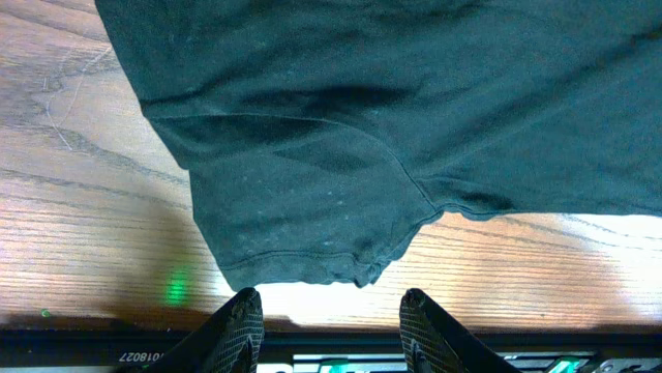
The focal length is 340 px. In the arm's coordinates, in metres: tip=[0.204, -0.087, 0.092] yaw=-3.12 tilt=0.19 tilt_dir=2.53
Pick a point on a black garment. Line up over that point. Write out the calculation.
Black garment: at (357, 115)
Going straight down, the gripper lands at: (302, 144)
Gap right in the image ≈ 0.030 m
Gap up in the image ≈ 0.015 m
Image right, in the arm's axes = (cos(yaw), sin(yaw)) = (cos(-3.12), sin(-3.12)) = (-1.000, -0.022)
Image up, in the arm's axes = (-sin(yaw), cos(yaw)) = (0.022, -1.000)
Move = gap right * image right + gap up * image up = 0.030 * (-1.000, -0.022) + 0.015 * (0.022, -1.000) = (-0.030, -0.016) m
Target = tip + move = (0.204, -0.087) + (-0.030, -0.016) = (0.174, -0.103) m
Distance to move = sqrt((-0.030)^2 + (-0.016)^2) = 0.034 m
Lined up before moving (within 0.02 m)? 0.034 >= 0.02, so no
